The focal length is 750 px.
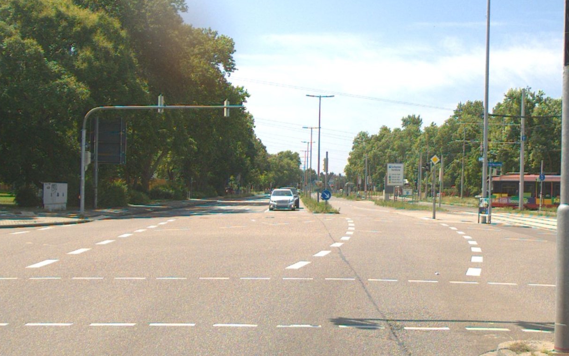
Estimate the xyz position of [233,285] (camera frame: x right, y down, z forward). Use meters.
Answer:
(-0.79, 1.58, 11.71)

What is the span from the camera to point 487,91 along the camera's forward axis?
1517 inches

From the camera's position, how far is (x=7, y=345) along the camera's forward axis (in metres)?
7.34

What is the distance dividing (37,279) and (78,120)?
29.4 meters

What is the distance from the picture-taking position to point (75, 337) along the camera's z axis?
7740 millimetres

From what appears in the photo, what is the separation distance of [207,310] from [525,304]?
436cm

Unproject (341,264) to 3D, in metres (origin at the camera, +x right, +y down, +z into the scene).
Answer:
(1.15, 1.65, 15.10)

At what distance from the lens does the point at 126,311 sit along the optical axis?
9.34 m

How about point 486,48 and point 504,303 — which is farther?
point 486,48

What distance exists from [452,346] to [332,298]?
334 centimetres

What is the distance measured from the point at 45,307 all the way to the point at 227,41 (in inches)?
2830

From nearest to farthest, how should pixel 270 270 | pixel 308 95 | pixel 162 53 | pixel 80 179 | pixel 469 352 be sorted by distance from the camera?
1. pixel 469 352
2. pixel 270 270
3. pixel 80 179
4. pixel 162 53
5. pixel 308 95

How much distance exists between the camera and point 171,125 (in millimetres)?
59350

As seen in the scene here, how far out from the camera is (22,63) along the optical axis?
38.7 meters

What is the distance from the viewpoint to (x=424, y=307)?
9.77 metres

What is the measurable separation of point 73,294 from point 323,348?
4.69 meters

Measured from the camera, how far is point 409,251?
18.8m

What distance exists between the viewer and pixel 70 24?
136ft

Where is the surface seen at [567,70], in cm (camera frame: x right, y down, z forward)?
(243, -88, 638)

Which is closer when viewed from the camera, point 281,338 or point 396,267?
point 281,338

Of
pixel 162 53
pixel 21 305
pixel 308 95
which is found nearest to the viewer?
pixel 21 305

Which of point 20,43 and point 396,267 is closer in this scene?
point 396,267

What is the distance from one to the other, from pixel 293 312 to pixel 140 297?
2.39 m
